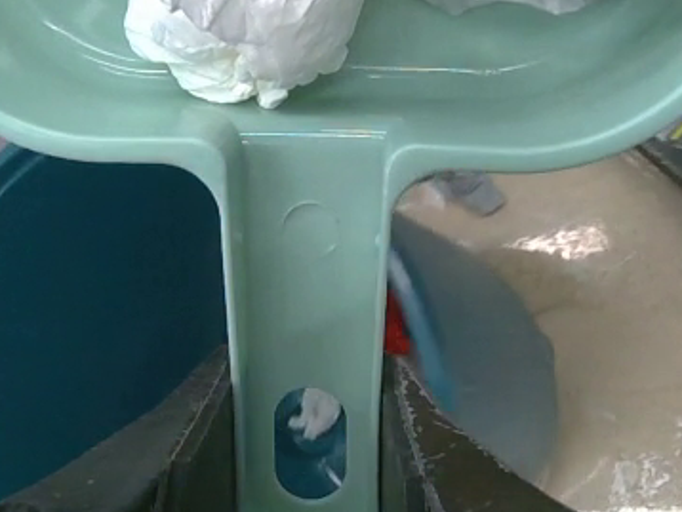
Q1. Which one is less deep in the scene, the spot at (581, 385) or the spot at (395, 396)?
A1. The spot at (395, 396) is closer to the camera.

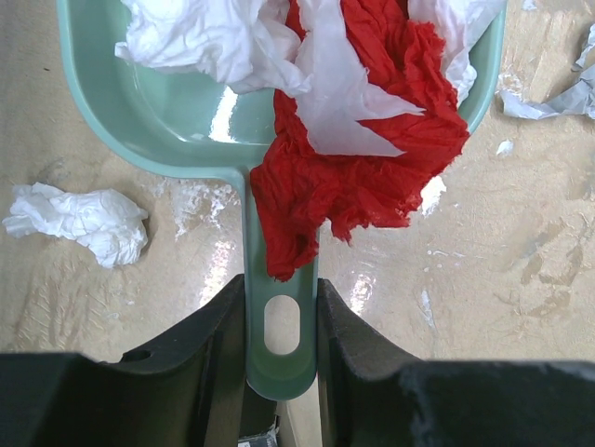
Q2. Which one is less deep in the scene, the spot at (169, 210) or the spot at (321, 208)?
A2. The spot at (321, 208) is closer to the camera.

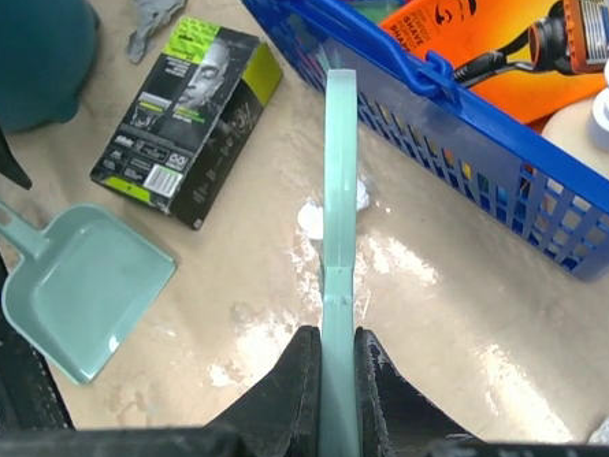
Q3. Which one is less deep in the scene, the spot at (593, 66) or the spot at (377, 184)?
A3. The spot at (593, 66) is closer to the camera.

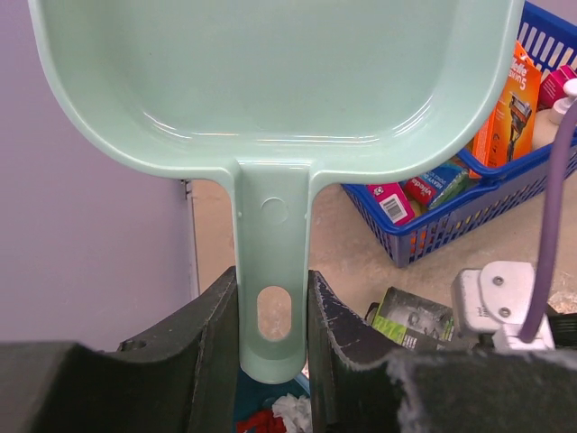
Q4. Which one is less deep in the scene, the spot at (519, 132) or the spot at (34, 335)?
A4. The spot at (34, 335) is closer to the camera.

